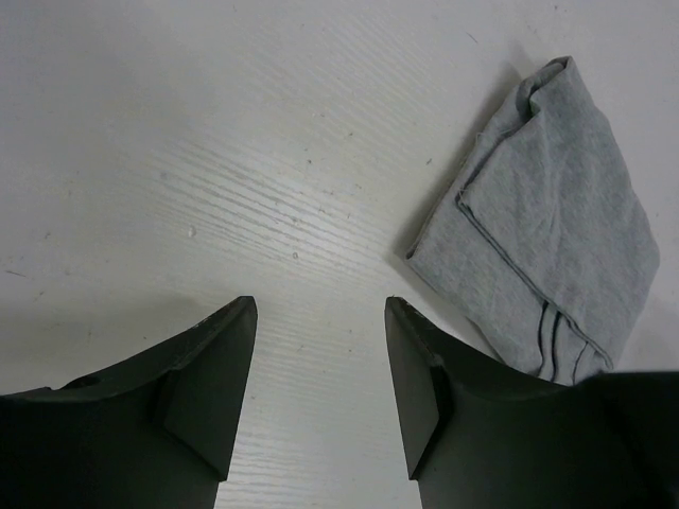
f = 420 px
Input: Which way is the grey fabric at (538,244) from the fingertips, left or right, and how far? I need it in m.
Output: 0.142 metres right.
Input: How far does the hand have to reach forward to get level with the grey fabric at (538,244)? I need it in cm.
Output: 10.0 centimetres.
